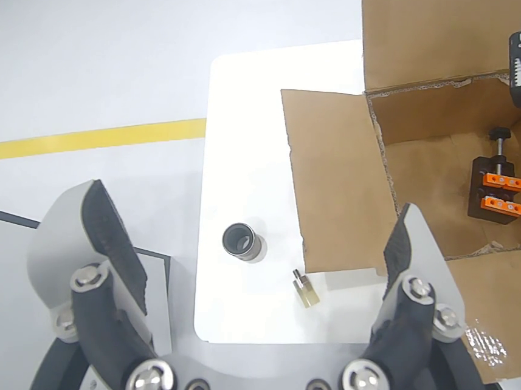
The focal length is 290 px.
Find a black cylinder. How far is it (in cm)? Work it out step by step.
Position in the image: (242, 242)
Endpoints: (231, 254), (253, 231)
Size in pixels = √((253 − 231)² + (254 − 231)²) = 32 px
Actual size ≈ 4.8 cm
Distance = focal length × actual size ÷ size in pixels = 290 × 4.8 ÷ 32 = 43.5 cm
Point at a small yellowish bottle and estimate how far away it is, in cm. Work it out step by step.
Position in the image: (306, 290)
Endpoints: (295, 269), (313, 305)
Size in pixels = √((313 − 295)² + (305 − 269)²) = 40 px
Actual size ≈ 6.3 cm
Distance = focal length × actual size ÷ size in pixels = 290 × 6.3 ÷ 40 = 45.7 cm
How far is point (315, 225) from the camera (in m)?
0.312
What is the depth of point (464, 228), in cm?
46.9
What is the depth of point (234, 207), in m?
0.536
